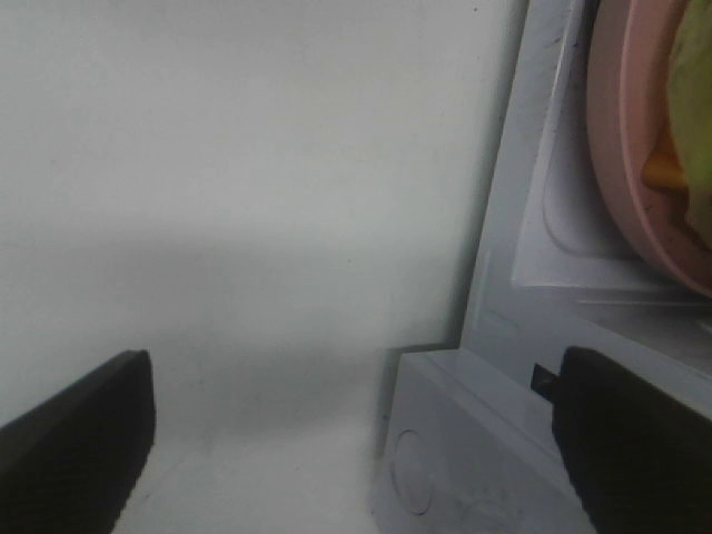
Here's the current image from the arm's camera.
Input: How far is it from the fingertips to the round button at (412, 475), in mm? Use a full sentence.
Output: The gap from the gripper tips to the round button at (412, 475) is around 172 millimetres.
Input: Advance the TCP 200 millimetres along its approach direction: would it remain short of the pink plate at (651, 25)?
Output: No
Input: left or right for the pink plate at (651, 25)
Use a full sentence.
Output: To reach the pink plate at (651, 25), the hand has to go right.
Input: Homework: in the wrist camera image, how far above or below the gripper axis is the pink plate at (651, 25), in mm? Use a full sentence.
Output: Aligning the fingers with the pink plate at (651, 25), as seen in the wrist camera, takes a vertical move of 75 millimetres up.
